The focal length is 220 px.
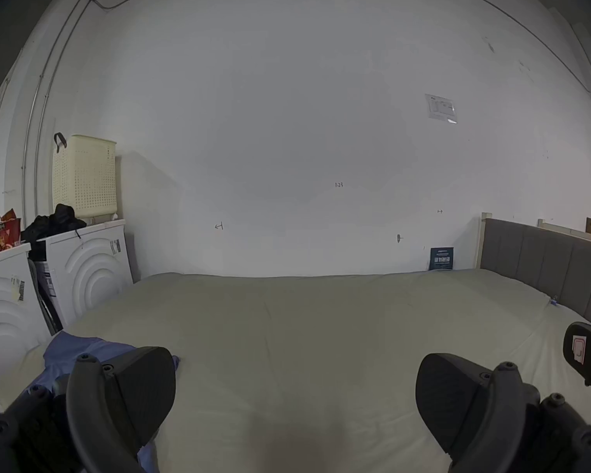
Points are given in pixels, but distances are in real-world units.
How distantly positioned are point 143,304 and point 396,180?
1346 millimetres

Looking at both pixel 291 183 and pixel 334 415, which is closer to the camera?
pixel 334 415

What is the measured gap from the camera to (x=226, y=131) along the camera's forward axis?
1.07m

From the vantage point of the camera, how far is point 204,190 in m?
1.12

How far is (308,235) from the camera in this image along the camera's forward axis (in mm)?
1133

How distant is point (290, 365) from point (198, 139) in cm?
117.0

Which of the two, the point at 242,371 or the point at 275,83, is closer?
the point at 242,371

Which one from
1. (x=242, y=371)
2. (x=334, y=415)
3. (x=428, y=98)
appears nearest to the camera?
(x=334, y=415)

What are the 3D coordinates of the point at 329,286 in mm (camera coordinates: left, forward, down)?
(-151, 955, 221)

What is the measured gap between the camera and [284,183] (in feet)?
3.61

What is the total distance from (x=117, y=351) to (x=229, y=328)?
0.36 meters

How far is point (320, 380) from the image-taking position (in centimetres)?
40.5

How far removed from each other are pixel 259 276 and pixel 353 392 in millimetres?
877

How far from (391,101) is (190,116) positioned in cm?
112.6

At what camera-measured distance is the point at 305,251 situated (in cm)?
114.4

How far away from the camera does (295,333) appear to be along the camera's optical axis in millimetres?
597

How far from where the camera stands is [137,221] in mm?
1157

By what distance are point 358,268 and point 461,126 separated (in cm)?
111.2

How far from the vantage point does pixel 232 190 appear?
1.11m

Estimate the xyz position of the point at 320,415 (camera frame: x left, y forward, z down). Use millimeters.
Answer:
(-46, 312, 324)

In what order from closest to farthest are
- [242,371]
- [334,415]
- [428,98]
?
[334,415], [242,371], [428,98]

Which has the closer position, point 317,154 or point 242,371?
point 242,371

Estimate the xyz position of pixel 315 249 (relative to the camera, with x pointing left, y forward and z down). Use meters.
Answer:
(-0.104, 1.142, 0.069)
